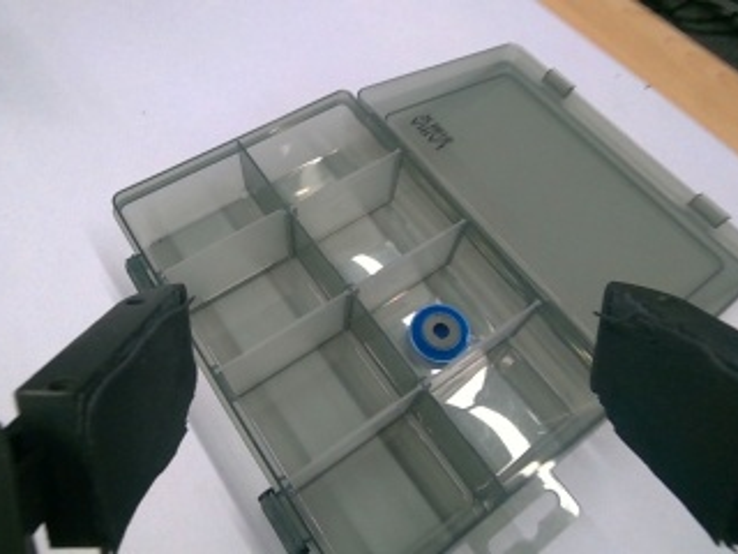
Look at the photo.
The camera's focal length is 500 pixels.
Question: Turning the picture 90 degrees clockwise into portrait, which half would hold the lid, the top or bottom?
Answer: bottom

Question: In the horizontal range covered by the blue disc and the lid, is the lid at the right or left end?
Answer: right

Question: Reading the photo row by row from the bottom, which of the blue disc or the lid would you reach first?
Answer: the blue disc

